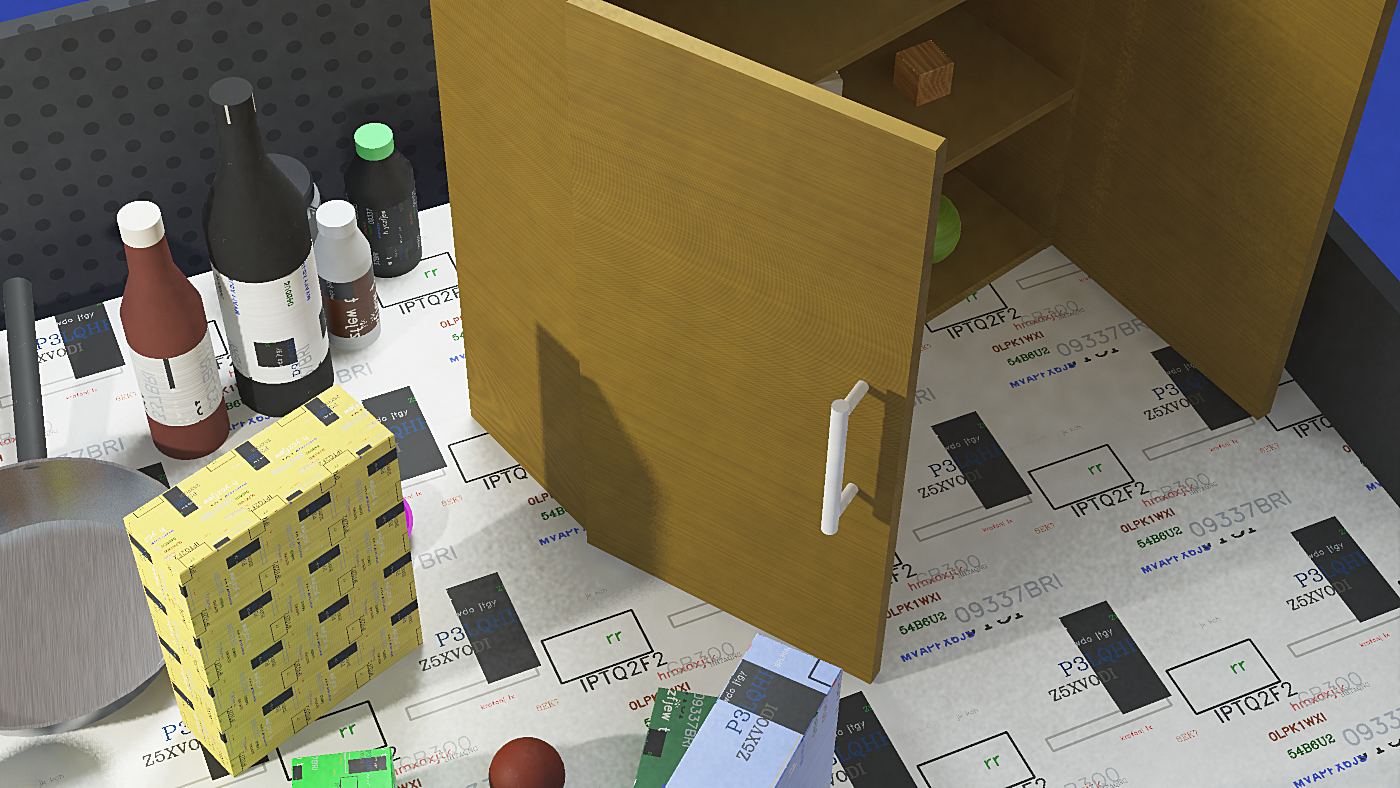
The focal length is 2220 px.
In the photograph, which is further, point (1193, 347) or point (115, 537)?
point (1193, 347)

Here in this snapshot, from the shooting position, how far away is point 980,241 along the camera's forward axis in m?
1.862

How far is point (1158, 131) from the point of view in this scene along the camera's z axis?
168.7 cm

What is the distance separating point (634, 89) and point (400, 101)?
0.658 metres

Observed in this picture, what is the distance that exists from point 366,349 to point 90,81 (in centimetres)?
30.3

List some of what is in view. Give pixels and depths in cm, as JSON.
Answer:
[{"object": "bottle", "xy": [263, 265], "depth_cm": 161.3}]

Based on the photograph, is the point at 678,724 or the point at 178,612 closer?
the point at 178,612

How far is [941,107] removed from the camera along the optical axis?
1.723 m

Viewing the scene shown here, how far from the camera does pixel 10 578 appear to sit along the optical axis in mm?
1626

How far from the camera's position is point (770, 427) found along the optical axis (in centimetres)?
143.9

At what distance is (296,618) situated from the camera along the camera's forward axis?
146.4 cm

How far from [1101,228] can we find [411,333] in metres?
0.566

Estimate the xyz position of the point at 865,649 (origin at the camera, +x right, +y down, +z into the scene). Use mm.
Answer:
(115, 178, 1549)

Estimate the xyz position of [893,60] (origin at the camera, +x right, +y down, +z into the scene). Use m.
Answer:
(0.153, -0.264, 1.760)

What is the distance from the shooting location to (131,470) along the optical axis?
5.388 ft

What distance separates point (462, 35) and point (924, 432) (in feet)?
1.714

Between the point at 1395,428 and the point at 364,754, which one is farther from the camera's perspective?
the point at 1395,428

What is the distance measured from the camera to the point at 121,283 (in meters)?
1.925
